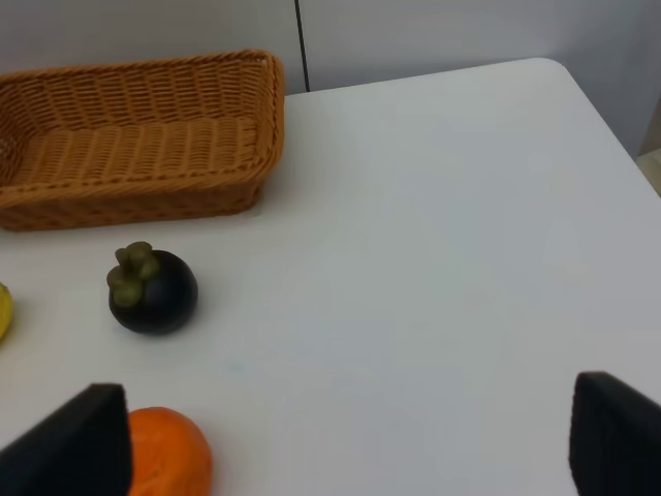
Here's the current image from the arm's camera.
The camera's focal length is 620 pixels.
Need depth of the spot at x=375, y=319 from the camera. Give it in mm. 471 mm.
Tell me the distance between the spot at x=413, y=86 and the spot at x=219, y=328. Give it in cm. It comes to 36.5 cm.
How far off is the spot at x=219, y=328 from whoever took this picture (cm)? The spot at x=219, y=328 sits about 47.9 cm away.
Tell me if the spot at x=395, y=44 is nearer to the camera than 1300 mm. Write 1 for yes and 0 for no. 1
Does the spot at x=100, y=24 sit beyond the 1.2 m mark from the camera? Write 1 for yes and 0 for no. 0
